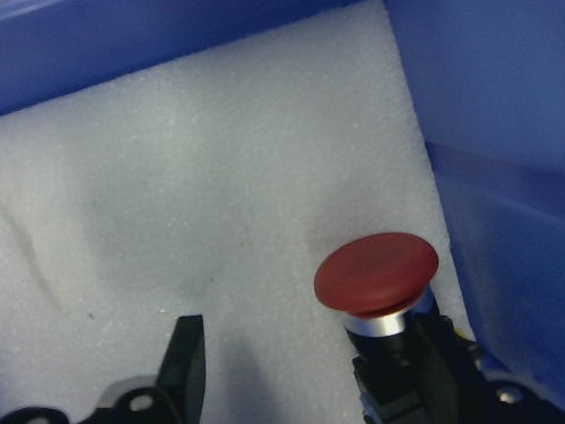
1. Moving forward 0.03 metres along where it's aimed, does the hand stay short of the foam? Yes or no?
No.
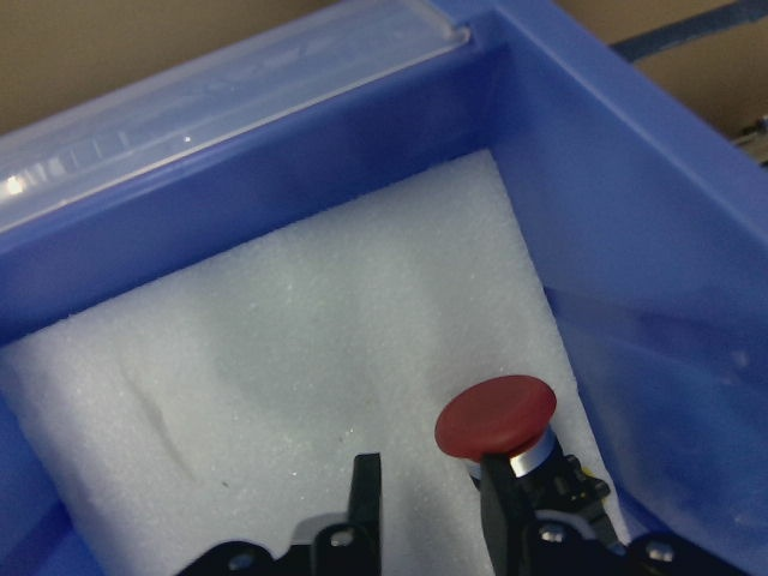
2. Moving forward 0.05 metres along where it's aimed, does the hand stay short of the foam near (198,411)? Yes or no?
No.
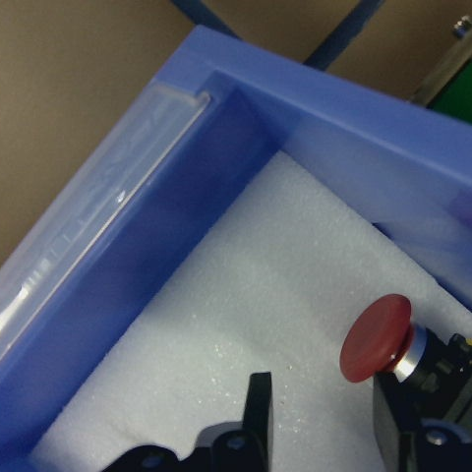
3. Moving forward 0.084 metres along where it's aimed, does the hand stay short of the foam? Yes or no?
No.
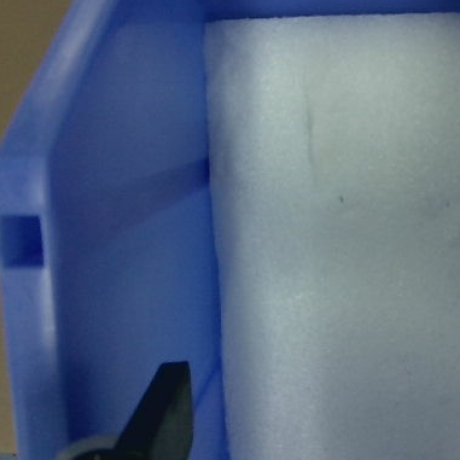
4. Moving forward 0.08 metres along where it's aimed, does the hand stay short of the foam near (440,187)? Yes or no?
No.
